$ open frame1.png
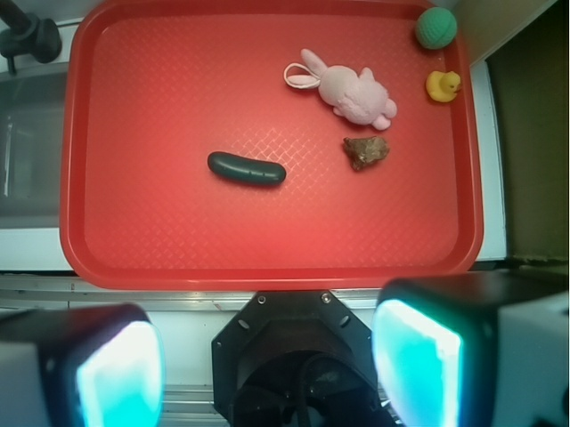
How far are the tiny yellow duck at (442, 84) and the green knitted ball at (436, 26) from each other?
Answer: 5.8cm.
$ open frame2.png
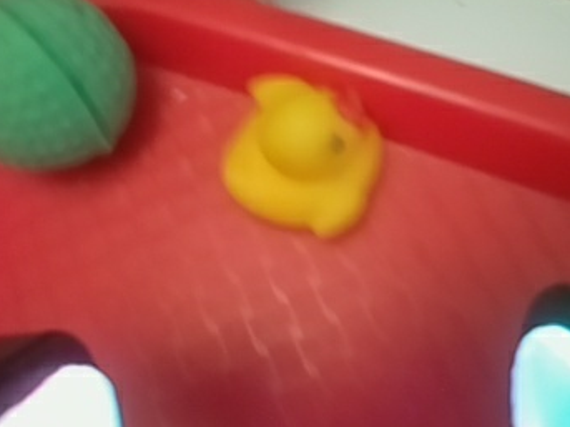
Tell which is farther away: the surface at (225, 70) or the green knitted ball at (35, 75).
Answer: The surface at (225, 70).
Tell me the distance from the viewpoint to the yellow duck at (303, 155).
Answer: 10.5cm.
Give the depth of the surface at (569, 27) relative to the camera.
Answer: 13.6cm.
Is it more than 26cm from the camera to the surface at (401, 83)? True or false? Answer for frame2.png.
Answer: False.
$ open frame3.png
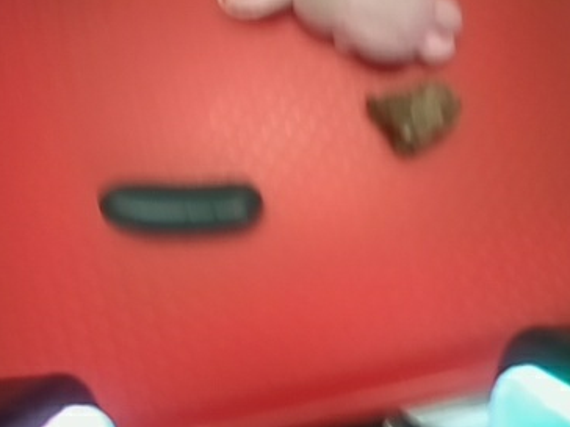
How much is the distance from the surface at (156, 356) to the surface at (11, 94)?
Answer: 14.9cm.
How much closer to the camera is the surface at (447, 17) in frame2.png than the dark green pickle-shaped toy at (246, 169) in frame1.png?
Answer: 13.0cm.
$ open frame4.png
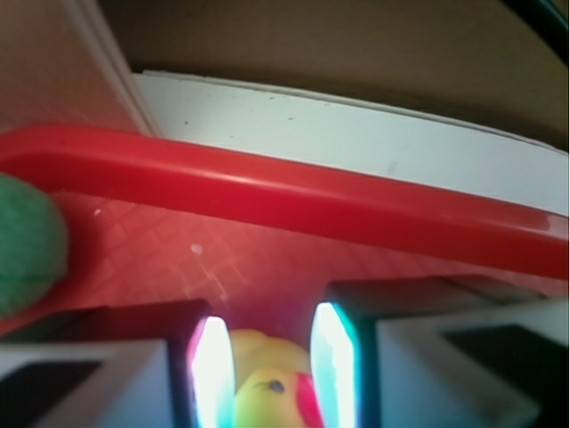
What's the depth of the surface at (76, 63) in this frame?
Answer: 6.3cm.
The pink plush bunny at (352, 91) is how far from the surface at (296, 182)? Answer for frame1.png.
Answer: 9.8cm.
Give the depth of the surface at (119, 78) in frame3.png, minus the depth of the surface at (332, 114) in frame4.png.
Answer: 14.1cm.
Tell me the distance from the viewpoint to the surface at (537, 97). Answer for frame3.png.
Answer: 25.1cm.
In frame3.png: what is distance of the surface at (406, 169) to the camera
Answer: 25.1cm.
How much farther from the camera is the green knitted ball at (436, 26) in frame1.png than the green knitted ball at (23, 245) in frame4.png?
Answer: 20.3cm.
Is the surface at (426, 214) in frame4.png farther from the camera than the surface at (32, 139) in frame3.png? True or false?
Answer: False.
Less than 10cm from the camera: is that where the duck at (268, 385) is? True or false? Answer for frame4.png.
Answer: True.
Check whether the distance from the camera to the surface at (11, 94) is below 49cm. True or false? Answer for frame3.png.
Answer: True.
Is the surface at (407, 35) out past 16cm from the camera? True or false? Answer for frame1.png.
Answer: True.
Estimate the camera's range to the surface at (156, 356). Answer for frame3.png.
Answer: 25.1cm.
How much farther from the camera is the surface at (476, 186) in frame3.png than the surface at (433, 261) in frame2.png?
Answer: 13.0cm.
